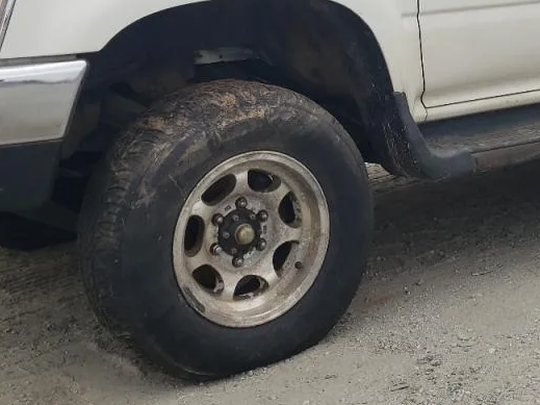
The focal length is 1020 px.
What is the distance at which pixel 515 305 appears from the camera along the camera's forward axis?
11.4 feet

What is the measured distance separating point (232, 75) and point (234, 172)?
54 cm

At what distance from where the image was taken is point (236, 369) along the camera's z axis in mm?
3103

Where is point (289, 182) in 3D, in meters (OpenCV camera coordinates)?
(0.06, -0.06, 3.14)

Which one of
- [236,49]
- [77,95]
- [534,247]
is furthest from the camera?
[534,247]

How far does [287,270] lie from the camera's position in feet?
10.5

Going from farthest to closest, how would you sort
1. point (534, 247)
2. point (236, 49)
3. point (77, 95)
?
point (534, 247)
point (236, 49)
point (77, 95)

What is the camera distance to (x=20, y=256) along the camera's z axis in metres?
4.57

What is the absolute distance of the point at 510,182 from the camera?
197 inches

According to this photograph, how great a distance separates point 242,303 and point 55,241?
4.72ft

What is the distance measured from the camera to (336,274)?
10.5ft

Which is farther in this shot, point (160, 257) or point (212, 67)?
point (212, 67)

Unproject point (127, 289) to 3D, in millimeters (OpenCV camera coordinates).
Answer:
(-385, 235, 2900)

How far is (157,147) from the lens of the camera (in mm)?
2928

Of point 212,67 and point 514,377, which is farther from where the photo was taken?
point 212,67

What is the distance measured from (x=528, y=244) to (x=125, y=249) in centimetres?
189

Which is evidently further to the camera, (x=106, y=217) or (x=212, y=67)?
(x=212, y=67)

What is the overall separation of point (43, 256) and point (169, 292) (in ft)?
5.66

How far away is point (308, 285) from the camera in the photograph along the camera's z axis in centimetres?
318

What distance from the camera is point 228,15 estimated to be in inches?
126

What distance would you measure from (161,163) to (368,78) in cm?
77

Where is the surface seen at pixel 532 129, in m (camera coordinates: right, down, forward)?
(0.94, -0.26, 3.58)

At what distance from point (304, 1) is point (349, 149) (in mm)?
478
